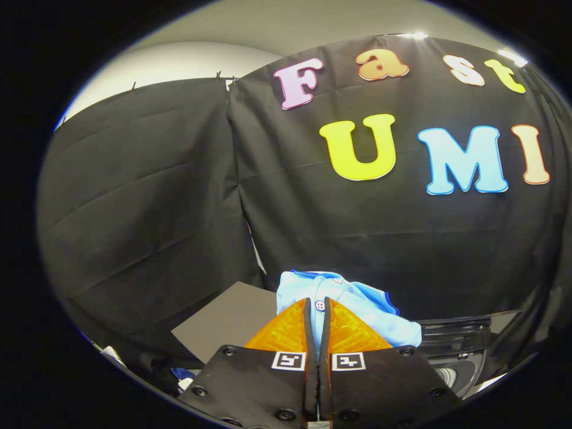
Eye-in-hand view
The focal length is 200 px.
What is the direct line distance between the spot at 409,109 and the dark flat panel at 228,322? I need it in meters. ~1.042 m
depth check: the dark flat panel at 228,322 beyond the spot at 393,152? No
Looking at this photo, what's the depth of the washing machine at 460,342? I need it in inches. ~7.6 in
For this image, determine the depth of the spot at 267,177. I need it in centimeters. ~96.9 cm
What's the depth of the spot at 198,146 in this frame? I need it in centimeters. ~90.5 cm
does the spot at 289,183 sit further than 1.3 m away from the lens No
